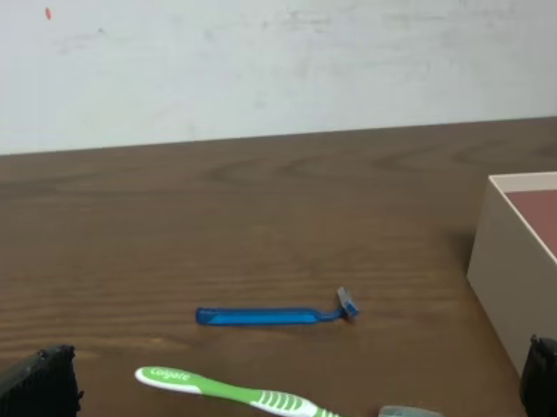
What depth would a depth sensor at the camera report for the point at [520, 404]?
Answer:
0.086 m, roughly.
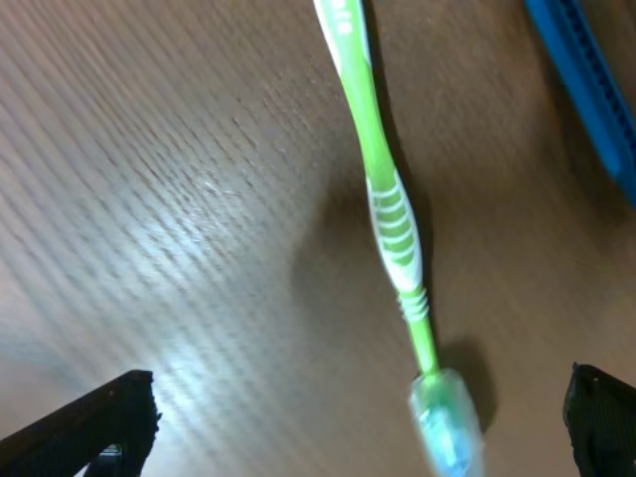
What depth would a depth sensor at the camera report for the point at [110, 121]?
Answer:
0.147 m, roughly.
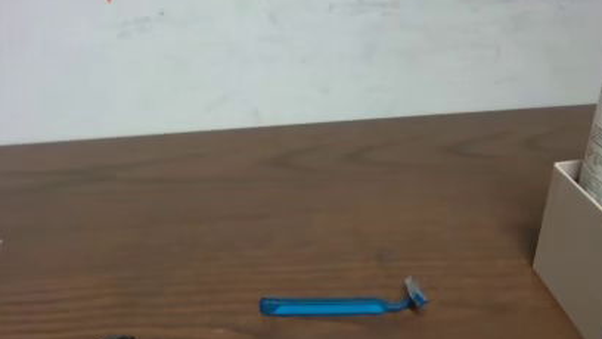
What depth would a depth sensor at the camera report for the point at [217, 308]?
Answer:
0.348 m, roughly.
